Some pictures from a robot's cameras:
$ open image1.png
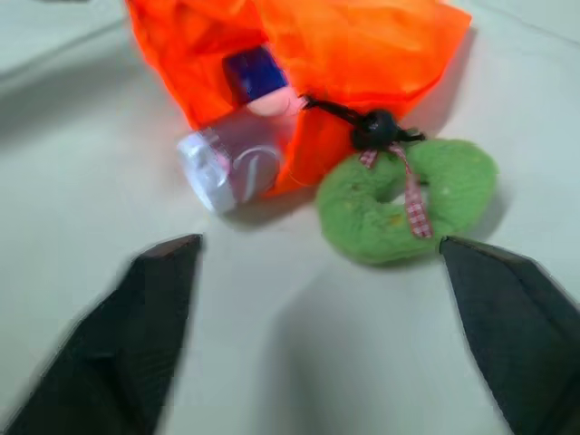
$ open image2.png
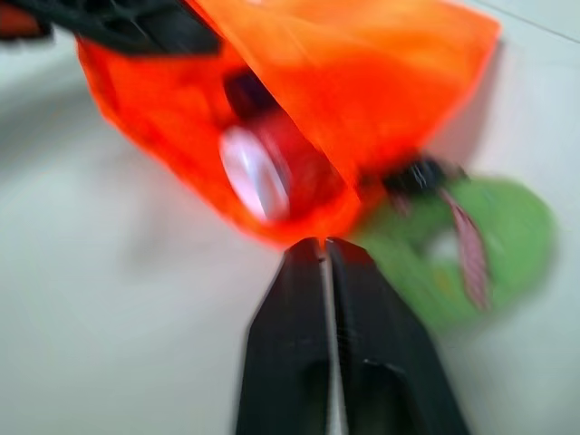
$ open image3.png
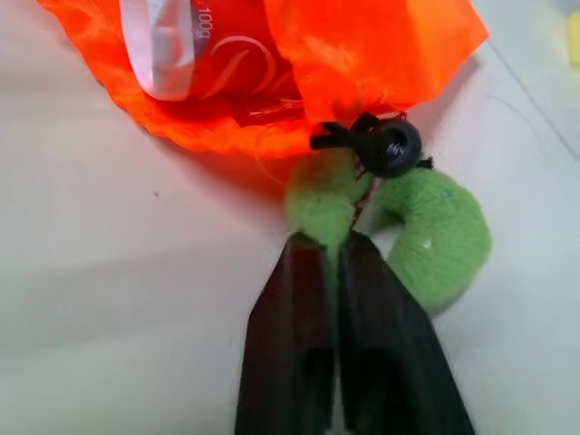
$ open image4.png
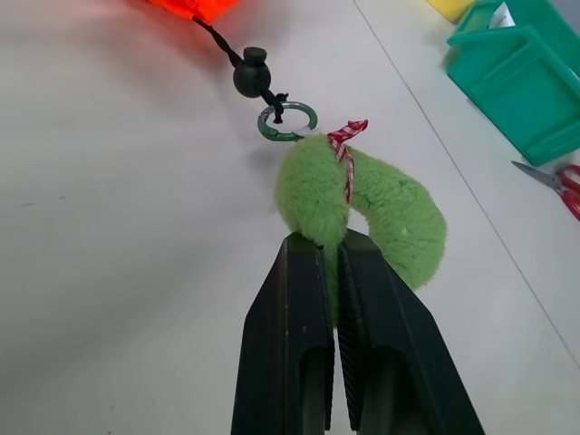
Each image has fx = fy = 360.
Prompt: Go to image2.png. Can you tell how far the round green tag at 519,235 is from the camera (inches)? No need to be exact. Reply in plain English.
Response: Depth: 5 inches.

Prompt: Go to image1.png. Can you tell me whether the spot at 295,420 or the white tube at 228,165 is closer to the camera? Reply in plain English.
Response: Looks like the spot at 295,420.

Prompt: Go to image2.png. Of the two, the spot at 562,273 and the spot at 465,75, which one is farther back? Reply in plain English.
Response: I'd go with the spot at 465,75.

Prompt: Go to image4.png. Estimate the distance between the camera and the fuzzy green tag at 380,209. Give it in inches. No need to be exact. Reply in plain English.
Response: Estimated at 4 inches.

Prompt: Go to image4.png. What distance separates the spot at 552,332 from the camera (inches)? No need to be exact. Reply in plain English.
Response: I'd estimate 12 inches.

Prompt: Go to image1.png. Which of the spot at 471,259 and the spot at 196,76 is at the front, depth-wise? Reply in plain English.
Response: The spot at 471,259 is the nearer one.

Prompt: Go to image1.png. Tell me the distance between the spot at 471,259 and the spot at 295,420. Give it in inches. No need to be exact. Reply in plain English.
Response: 3 inches or so.

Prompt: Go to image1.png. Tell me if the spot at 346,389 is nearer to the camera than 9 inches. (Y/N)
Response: Y

